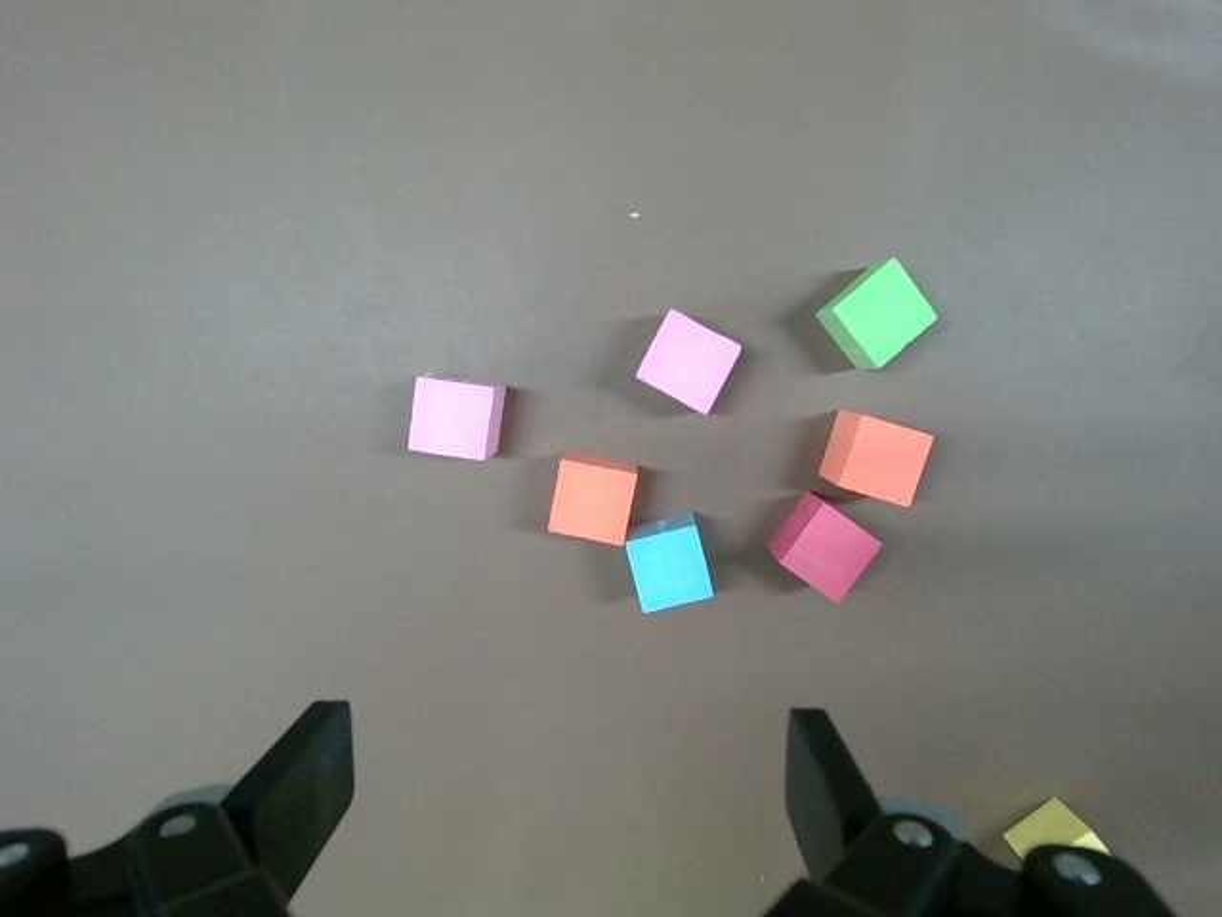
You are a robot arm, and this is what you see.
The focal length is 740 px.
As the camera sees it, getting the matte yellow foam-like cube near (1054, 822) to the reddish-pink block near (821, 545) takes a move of 0.227 m left, 0.255 m up and 0.064 m back.
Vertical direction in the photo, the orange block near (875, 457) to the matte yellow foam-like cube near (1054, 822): down.
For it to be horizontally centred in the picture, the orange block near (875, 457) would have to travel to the left.
